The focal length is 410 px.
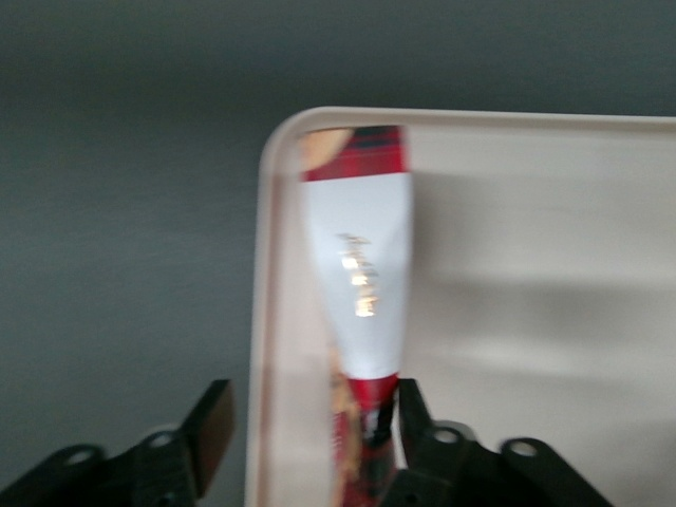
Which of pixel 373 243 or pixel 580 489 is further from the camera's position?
pixel 373 243

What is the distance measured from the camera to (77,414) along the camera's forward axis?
25.9cm

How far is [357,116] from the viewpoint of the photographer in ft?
0.775

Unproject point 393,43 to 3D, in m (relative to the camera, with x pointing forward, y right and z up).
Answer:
(0.237, 0.031, 0.125)

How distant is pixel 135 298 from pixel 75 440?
0.328 feet

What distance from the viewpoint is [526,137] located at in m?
0.231

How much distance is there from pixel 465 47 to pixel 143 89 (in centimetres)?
19.5

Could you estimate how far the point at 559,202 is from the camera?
23.0 centimetres

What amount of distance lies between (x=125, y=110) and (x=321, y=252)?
7.32 inches

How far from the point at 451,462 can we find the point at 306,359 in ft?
0.496

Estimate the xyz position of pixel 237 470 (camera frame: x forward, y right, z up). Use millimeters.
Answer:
(250, -64, -130)

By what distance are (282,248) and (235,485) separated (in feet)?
0.488

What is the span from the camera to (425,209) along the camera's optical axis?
23.6 cm

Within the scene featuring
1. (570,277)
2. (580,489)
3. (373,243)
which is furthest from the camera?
(570,277)

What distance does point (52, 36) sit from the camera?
256mm

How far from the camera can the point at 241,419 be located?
0.814 feet

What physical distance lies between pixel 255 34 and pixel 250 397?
219mm

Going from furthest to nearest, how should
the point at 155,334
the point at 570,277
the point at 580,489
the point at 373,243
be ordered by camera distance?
the point at 155,334
the point at 570,277
the point at 373,243
the point at 580,489

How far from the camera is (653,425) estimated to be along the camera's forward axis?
226mm

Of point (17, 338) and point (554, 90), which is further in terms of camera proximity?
point (17, 338)

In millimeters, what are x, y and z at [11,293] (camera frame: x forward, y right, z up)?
(262, -212, -22)

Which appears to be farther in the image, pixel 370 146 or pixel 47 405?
pixel 47 405

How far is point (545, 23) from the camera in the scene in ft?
0.754
